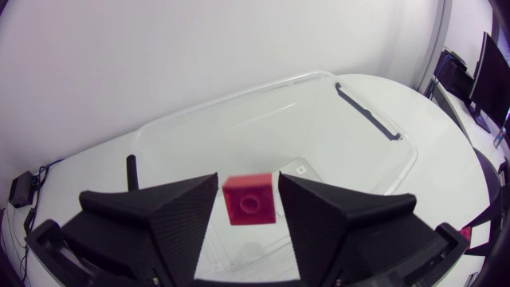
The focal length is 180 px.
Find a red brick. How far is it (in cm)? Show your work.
Location: (251, 202)
Edge pixels: (226, 202), (273, 198)
Span in the image = sqrt((273 - 226)^2 + (202 - 198)^2) = 47 px
Real span: about 2.6 cm
Depth = focal length * real span / span in the image = 180 * 2.6 / 47 = 10.0 cm
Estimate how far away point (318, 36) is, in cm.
46.4
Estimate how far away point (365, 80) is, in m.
0.568
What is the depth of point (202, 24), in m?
0.336
